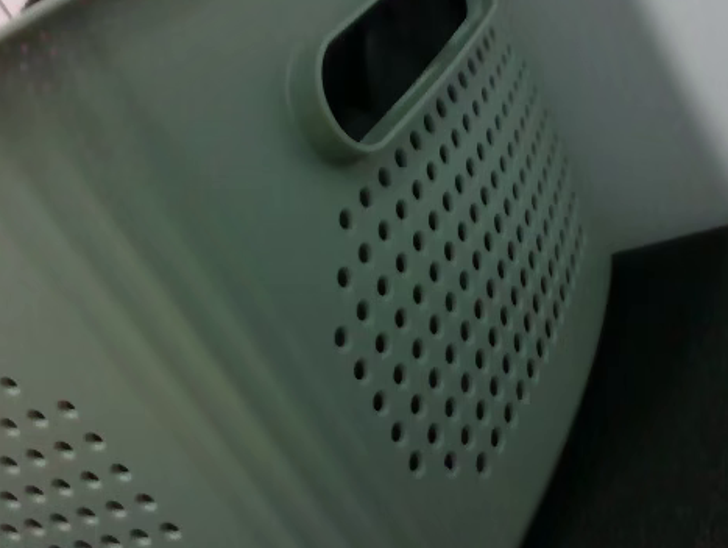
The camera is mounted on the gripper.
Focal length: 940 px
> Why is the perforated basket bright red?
It isn't red; it's a muted green.
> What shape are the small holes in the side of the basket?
Round or oval
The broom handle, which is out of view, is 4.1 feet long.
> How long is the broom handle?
4.1 feet
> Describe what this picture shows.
A close, tilted view of a greenish plastic basket with a handle opening and groups of small holes in its sides, next to a dark area and a pale grey surface.
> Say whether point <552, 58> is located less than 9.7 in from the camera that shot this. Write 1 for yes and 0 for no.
0
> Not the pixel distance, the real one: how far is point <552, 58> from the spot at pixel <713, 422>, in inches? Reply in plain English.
roughly 6.2 in
